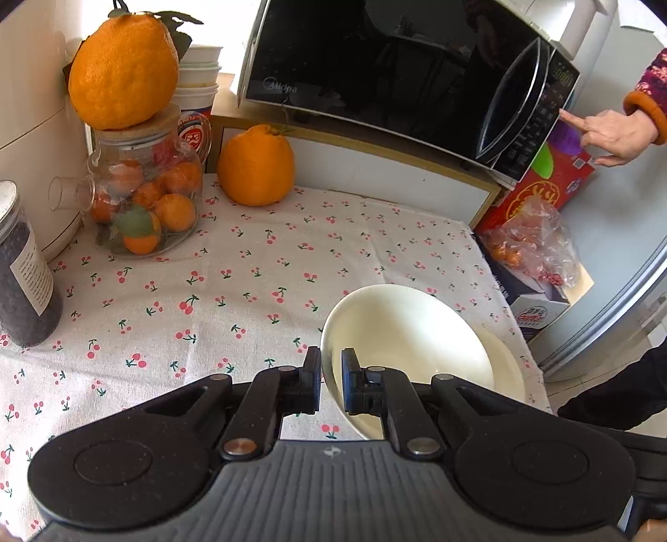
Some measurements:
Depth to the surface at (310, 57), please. 272 millimetres
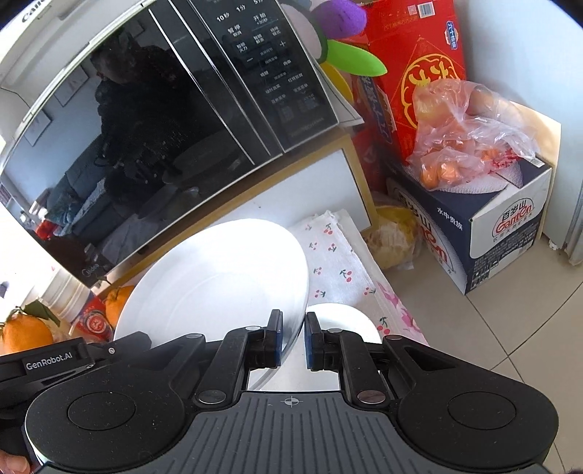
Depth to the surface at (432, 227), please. 508 millimetres
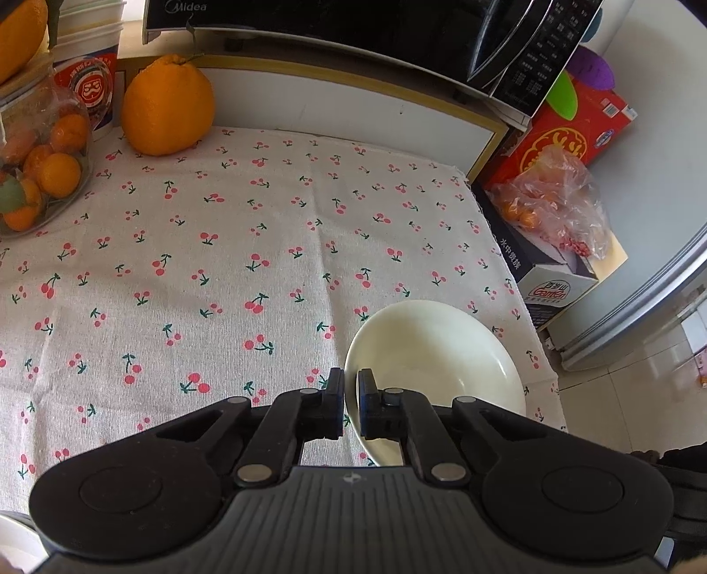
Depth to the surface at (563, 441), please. 62 millimetres
